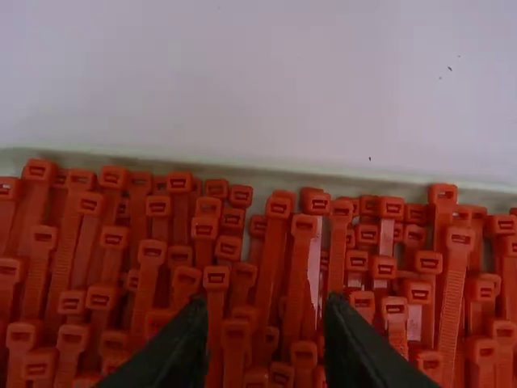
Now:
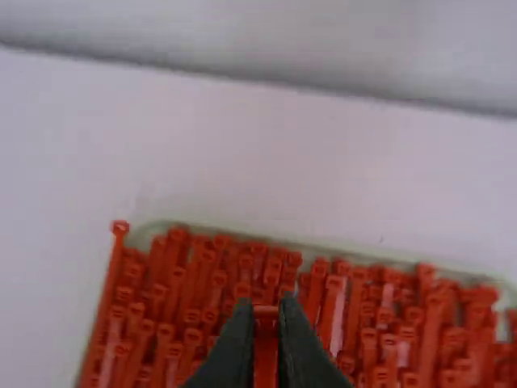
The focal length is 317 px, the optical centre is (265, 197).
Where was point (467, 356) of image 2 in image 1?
[504, 315]
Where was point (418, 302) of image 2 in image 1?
[432, 242]
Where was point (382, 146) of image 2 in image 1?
[363, 20]
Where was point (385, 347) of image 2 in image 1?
[389, 315]
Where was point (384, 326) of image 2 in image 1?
[385, 282]
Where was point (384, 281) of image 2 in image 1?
[381, 217]
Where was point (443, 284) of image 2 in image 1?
[466, 212]
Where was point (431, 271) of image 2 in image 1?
[452, 192]
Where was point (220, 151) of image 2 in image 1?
[110, 38]
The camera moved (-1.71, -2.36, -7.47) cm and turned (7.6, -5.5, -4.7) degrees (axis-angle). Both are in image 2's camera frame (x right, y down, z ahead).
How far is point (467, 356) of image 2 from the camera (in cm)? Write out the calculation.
Match in image 1: (504, 315)
Lens distortion: small
Corrected for the turn = (504, 315) rotated by (-7.6, 5.5, 4.7) degrees = (561, 403)
Disparity in x = 561 - 467 = 94 px
Pixels from centre = 561 - 265 = 296 px
Depth = (focal length · move right - pixels from centre · move ahead) / disparity = (317 · (-1.71) - 296 · (-7.47)) / 94 = (-542.07 - (-2211.12)) / 94 = 1669.05 / 94 = 17.8 cm
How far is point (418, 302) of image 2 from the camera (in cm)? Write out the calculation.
Match in image 1: (432, 242)
Lens distortion: small
Corrected for the turn = (432, 242) rotated by (-7.6, 5.5, 4.7) degrees = (473, 306)
Disparity in x = 473 - 418 = 55 px
Pixels from centre = 473 - 265 = 208 px
Depth = (focal length · move right - pixels from centre · move ahead) / disparity = (317 · (-1.71) - 208 · (-7.47)) / 55 = (-542.07 - (-1553.76)) / 55 = 1011.69 / 55 = 18.4 cm
